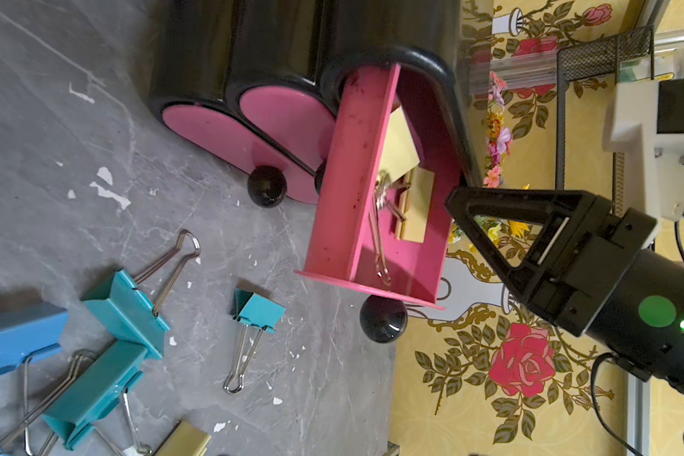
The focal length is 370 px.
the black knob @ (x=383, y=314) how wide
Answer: 28 millimeters
